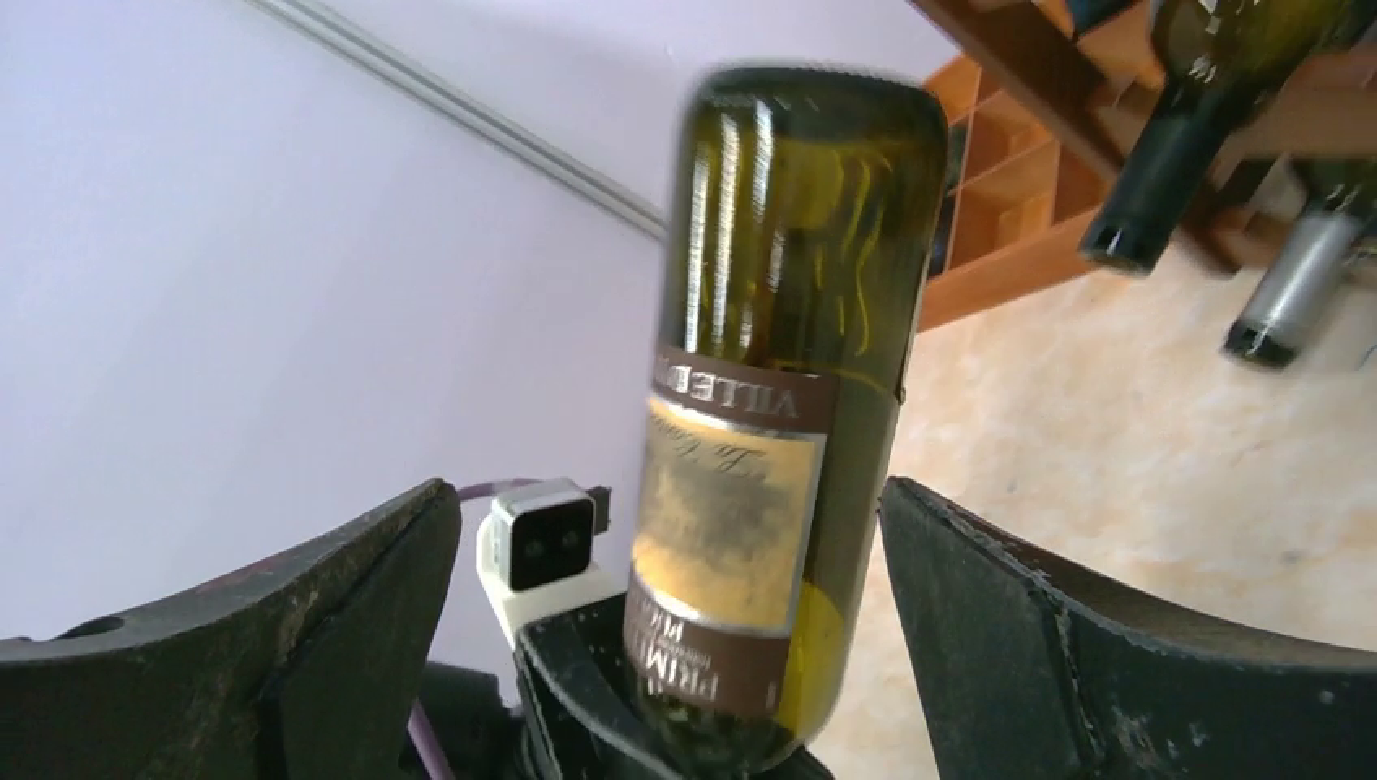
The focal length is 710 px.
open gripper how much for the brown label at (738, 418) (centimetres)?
4.7 centimetres.

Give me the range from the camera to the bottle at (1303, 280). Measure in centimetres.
31.4 centimetres.

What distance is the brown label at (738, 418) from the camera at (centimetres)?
18.0 centimetres.

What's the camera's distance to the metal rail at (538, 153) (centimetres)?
91.6 centimetres.

